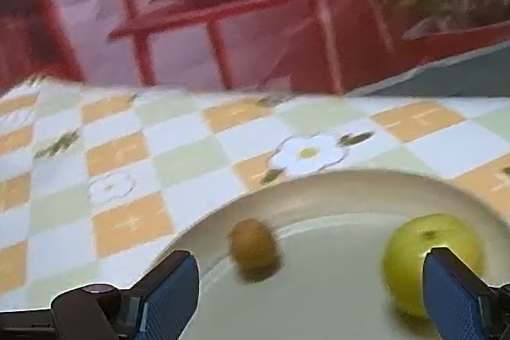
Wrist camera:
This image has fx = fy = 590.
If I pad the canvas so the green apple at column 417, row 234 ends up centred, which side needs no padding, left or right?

left

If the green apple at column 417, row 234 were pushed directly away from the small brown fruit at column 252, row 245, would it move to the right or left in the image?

right

